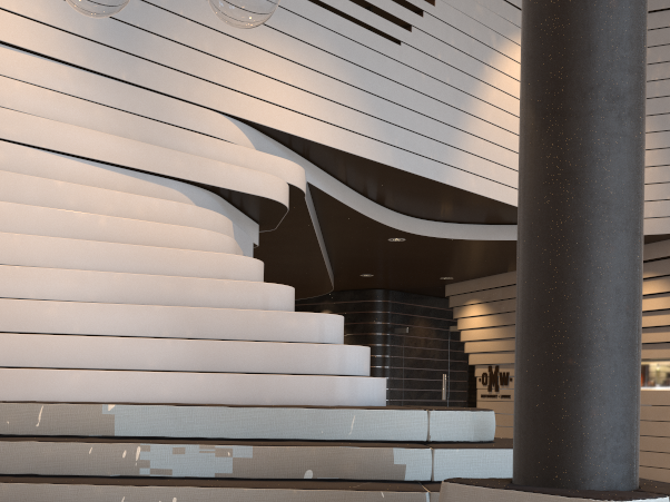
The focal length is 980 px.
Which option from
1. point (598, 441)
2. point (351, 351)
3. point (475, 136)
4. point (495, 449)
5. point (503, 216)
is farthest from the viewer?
point (503, 216)

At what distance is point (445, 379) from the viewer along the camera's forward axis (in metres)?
15.5

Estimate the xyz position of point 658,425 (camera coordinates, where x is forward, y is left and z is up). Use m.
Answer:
(11.53, -3.74, -2.03)

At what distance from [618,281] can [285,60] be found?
4.83 meters

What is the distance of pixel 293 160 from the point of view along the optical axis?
788 cm

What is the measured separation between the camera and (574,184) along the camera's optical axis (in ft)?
9.91

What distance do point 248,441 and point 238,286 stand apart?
1.10 metres

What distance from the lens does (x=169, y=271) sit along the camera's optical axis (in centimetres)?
561

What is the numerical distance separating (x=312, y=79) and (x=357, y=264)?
19.1 feet

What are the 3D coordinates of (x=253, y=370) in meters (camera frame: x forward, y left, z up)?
(5.30, 0.44, -0.64)

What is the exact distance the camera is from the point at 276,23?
7382 mm

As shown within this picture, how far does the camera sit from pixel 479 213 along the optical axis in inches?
415

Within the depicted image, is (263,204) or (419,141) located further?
(419,141)

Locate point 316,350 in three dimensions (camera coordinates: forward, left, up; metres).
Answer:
(5.43, 0.10, -0.55)

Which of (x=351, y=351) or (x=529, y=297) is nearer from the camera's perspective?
(x=529, y=297)

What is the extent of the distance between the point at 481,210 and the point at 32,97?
228 inches

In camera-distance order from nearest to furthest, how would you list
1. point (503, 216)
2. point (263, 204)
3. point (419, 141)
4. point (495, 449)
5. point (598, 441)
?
1. point (598, 441)
2. point (495, 449)
3. point (263, 204)
4. point (419, 141)
5. point (503, 216)

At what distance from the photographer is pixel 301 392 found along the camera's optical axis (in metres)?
5.23

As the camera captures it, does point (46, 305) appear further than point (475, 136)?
No

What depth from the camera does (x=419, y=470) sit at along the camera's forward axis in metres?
4.69

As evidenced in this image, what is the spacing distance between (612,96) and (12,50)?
3687mm

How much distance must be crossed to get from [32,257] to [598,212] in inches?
127

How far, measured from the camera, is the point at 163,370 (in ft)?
16.9
